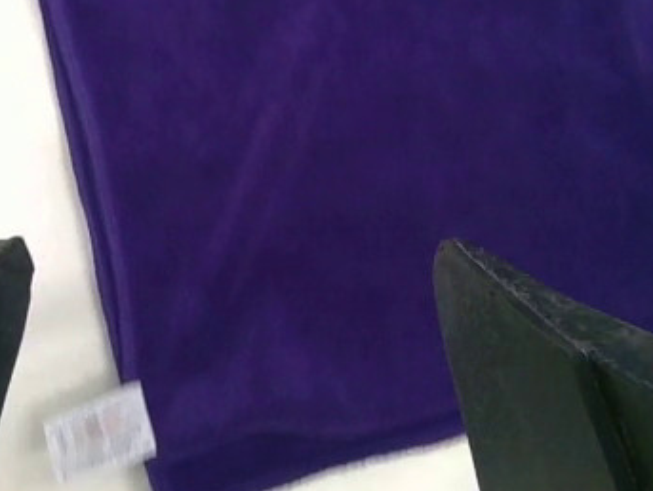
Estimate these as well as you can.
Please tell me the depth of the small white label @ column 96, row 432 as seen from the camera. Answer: 262mm
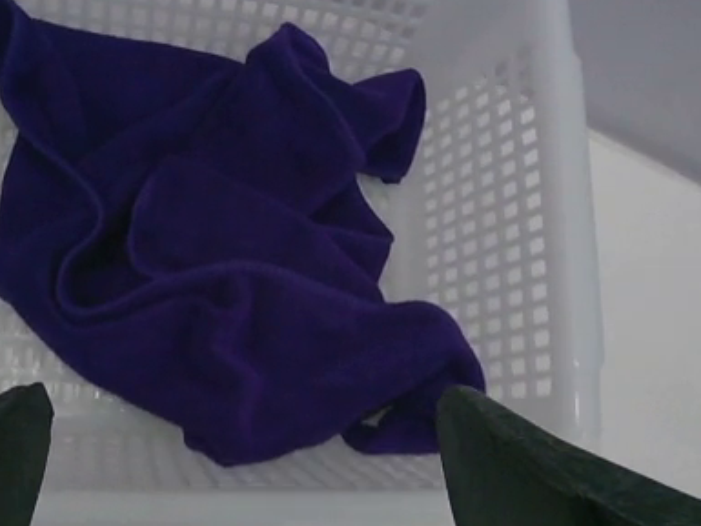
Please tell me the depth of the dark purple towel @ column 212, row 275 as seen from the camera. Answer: 304mm
